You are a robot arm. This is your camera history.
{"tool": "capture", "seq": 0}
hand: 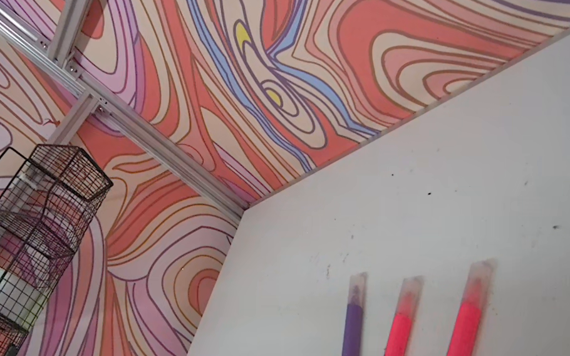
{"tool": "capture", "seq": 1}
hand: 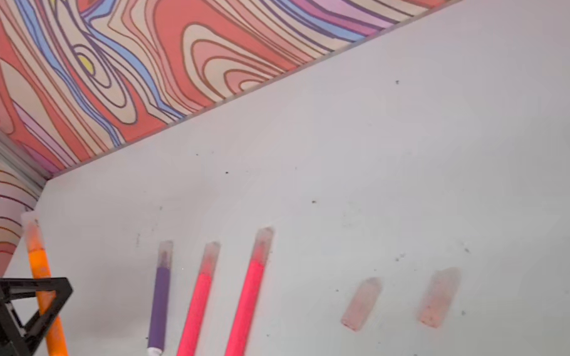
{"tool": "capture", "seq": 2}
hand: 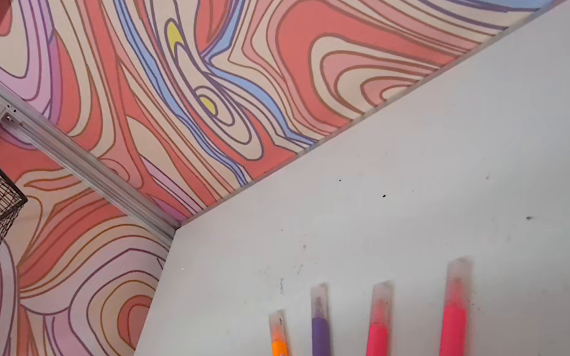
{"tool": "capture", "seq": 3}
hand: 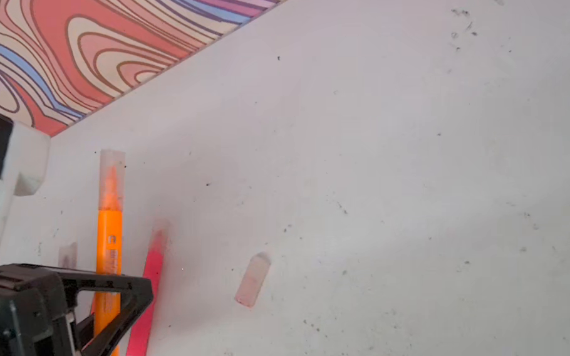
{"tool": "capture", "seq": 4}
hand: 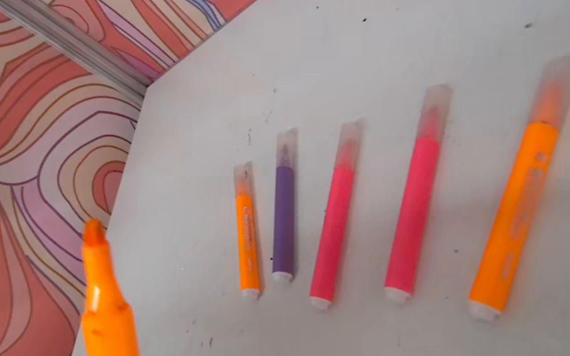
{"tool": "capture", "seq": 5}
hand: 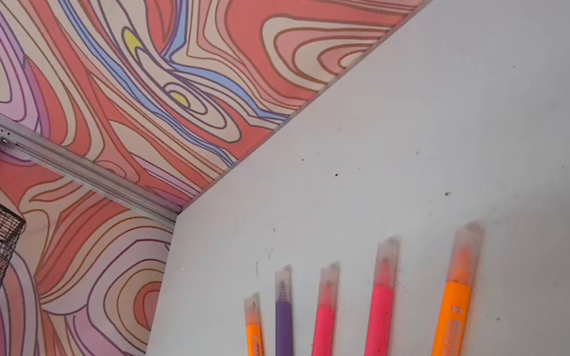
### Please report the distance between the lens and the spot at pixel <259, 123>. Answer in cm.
68

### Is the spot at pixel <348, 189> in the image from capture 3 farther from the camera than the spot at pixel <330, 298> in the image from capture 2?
no

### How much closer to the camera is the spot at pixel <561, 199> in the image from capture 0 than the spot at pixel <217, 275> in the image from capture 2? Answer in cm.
22

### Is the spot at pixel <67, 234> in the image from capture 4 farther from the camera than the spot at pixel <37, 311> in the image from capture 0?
yes

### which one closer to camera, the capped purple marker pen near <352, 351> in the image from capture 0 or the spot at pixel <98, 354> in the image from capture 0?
capped purple marker pen near <352, 351> in the image from capture 0

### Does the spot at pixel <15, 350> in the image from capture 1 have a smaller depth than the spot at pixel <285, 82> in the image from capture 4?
yes

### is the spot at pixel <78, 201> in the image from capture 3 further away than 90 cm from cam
no

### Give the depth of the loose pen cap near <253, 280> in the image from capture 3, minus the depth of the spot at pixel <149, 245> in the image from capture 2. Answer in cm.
-46

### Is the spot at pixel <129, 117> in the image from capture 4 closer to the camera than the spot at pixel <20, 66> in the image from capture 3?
no

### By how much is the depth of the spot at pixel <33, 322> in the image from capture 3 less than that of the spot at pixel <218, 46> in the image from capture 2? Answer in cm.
41

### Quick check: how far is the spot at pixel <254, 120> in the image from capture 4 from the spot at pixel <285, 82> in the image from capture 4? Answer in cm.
5

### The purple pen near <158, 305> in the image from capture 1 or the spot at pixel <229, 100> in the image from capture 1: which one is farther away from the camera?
spot at pixel <229, 100> in the image from capture 1

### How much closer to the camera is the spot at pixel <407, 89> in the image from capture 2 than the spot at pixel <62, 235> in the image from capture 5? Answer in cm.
14

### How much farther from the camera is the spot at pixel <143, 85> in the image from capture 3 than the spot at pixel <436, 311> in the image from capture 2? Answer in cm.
24

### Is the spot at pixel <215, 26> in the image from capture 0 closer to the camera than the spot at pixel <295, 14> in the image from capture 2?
no

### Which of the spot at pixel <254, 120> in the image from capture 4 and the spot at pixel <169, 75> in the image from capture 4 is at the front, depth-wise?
spot at pixel <254, 120> in the image from capture 4

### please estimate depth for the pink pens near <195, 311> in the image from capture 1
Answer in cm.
40

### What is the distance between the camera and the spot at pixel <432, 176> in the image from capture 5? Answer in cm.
37

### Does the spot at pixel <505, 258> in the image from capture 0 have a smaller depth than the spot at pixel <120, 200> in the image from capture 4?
yes

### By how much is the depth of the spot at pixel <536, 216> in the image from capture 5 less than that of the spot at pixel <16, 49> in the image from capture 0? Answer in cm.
44

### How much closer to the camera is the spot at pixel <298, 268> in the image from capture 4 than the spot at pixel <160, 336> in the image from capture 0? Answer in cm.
40

